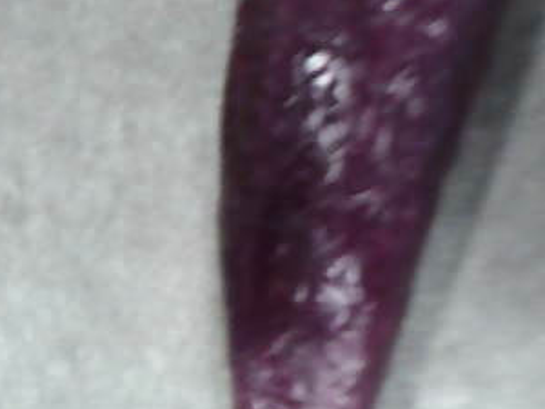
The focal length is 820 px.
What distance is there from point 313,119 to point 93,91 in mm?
61

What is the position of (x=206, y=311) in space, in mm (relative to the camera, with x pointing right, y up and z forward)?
(-14, -22, 169)

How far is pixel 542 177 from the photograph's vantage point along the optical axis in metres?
0.148

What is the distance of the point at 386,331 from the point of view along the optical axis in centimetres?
13.8

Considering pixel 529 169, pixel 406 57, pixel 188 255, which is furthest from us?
pixel 188 255

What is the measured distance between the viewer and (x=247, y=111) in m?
0.137

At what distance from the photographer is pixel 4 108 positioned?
0.579 ft

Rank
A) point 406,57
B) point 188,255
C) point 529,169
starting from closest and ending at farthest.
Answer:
point 406,57, point 529,169, point 188,255

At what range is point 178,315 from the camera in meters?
0.171

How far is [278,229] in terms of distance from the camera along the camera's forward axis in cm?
13.4

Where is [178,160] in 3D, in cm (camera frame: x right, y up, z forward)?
(-1.9, 0.9, 16.7)

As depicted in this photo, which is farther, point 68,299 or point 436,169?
point 68,299

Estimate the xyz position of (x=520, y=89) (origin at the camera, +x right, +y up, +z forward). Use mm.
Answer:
(44, 20, 148)

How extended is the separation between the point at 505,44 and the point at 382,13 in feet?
0.117

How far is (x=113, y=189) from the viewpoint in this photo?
0.564 feet

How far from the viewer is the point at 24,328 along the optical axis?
18.2 cm

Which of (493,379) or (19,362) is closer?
(493,379)

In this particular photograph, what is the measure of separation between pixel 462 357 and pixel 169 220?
0.065 metres

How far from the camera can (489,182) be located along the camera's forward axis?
15.1cm

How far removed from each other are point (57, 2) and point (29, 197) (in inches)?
1.57

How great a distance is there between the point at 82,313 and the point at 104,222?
2.1 cm
